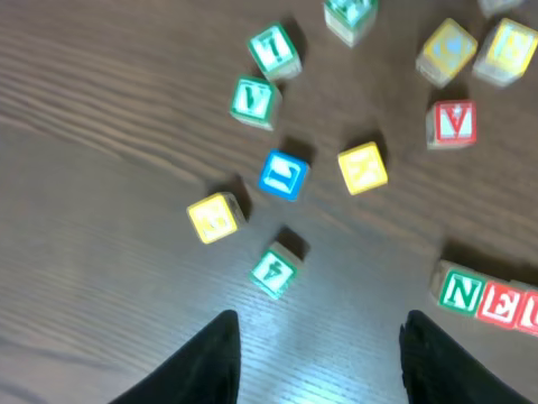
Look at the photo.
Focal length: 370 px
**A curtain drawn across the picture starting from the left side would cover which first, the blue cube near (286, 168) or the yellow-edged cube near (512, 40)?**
the blue cube

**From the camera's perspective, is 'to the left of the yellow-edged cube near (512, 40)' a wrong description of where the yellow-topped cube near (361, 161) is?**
no

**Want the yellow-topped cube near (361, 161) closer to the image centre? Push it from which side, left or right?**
right

